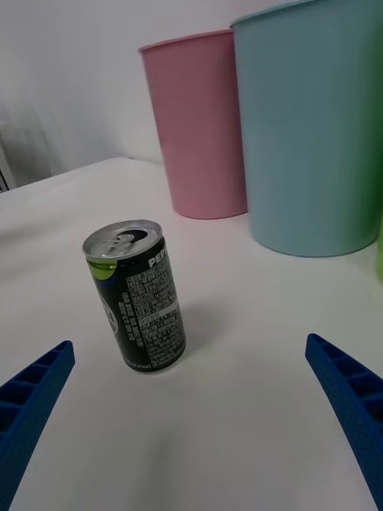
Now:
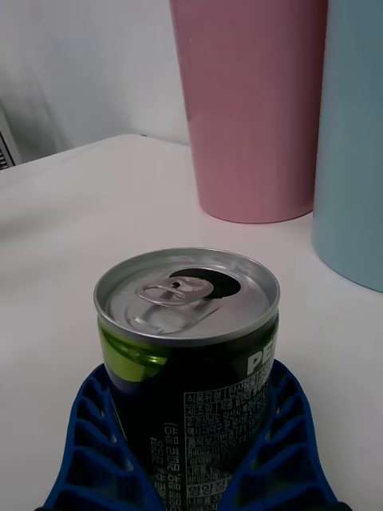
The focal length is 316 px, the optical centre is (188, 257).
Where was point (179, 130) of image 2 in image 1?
[160, 153]
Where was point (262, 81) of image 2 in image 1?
[206, 120]
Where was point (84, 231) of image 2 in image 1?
[85, 231]
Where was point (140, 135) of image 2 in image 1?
[127, 158]
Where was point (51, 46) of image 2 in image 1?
[48, 85]
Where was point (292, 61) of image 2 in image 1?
[223, 108]
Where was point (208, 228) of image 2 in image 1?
[178, 224]
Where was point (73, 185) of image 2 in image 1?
[74, 200]
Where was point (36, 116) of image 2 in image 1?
[32, 144]
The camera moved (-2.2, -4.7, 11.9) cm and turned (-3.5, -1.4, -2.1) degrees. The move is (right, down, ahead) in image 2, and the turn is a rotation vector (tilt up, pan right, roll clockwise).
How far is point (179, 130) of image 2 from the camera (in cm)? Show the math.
In image 1: (160, 153)
Lens distortion: small
Without the rotation = (160, 153) rotated by (3.5, 1.4, 2.1) degrees = (171, 131)
Shift in x = 171 - 179 = -8 px, too small to triangulate
Estimated depth ~ 61.9 cm
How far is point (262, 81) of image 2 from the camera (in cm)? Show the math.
In image 1: (206, 120)
Lens distortion: small
Without the rotation = (206, 120) rotated by (3.5, 1.4, 2.1) degrees = (220, 97)
Shift in x = 220 - 262 = -42 px
Pixels from centre = 220 - 188 = 32 px
Depth = (focal length * move right - pixels from centre * move ahead) / shift = (316 * (-2.2) - 32 * 11.9) / (-42) = (-695.2 - 380.8) / (-42) = -1076 / (-42) = 25.6 cm
